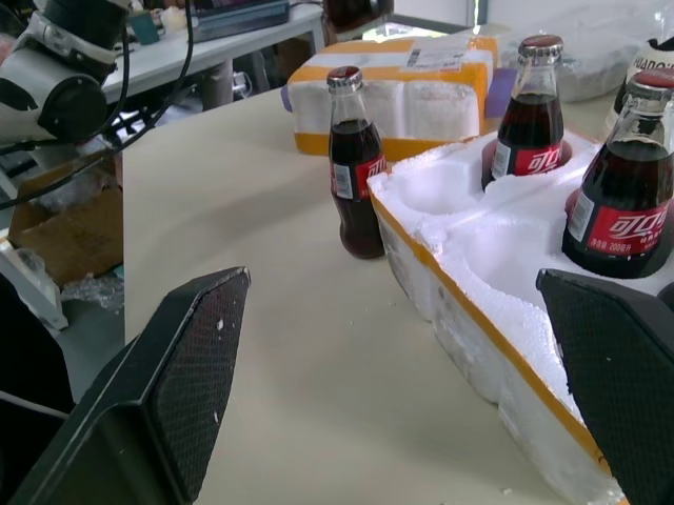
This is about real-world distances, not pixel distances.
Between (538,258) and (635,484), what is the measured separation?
0.764 feet

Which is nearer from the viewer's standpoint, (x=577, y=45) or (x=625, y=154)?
(x=625, y=154)

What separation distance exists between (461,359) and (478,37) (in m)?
0.452

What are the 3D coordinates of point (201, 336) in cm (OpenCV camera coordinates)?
(-2.3, 1.5, 7.2)

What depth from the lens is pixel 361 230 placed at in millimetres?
389

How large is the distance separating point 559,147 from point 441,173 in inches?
3.49

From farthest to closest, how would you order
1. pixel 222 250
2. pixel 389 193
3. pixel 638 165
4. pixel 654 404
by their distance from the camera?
pixel 222 250 → pixel 389 193 → pixel 638 165 → pixel 654 404

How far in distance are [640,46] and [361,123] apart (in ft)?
1.457

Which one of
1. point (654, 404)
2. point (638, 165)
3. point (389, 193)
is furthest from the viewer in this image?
point (389, 193)

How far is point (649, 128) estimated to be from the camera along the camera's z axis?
0.219m

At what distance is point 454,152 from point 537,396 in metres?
0.217

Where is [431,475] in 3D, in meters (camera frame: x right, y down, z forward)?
(0.063, 0.143, 0.264)

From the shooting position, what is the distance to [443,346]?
1.047ft

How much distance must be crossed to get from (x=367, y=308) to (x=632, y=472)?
307 mm

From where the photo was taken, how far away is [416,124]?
0.488 metres

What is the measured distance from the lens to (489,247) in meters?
0.284

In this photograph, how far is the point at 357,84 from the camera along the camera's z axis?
1.069ft

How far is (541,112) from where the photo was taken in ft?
0.975

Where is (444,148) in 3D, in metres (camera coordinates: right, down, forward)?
(0.095, -0.087, 0.351)

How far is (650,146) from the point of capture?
223 mm

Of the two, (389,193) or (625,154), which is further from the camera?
(389,193)

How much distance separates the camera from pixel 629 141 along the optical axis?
22.5cm

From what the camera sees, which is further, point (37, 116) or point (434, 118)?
point (434, 118)
